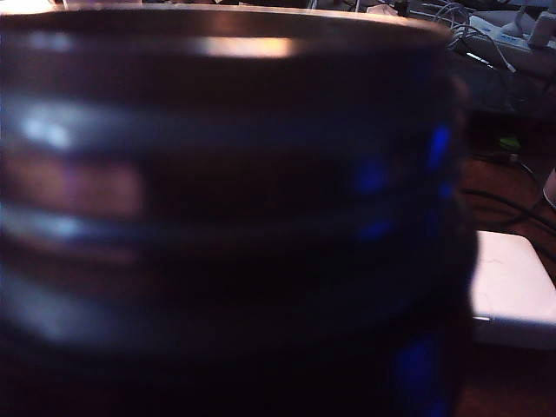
What's farther from the viewpoint: the spot at (486, 267) or the spot at (483, 117)?
[1] the spot at (483, 117) [2] the spot at (486, 267)
1
I want to know how far the spot at (490, 13) is from the camera.
[1] 739 millimeters [2] 462 millimeters
1
I need the actual distance from the spot at (490, 13) to the spot at (495, 365), not the on-screen one.
[1] 1204 millimeters [2] 729 millimeters
2
What depth would a depth sensor at the camera report for the spot at (495, 365)?
[1] 1057 millimeters [2] 2254 millimeters [3] 496 millimeters [4] 233 millimeters
4
Pick the farther one: the spot at (493, 49) or the spot at (494, 253).
[1] the spot at (494, 253) [2] the spot at (493, 49)
2
Depth to the spot at (495, 275), please.
[1] 1193 millimeters [2] 115 millimeters [3] 547 millimeters [4] 251 millimeters
4
Now find how far the spot at (495, 275) is from the spot at (483, 117).
[1] 234 millimeters [2] 133 millimeters [3] 76 millimeters [4] 43 millimeters
1
Please estimate how far the spot at (493, 49) lies from the spot at (486, 267).
[1] 364 millimeters [2] 259 millimeters [3] 183 millimeters [4] 513 millimeters
4
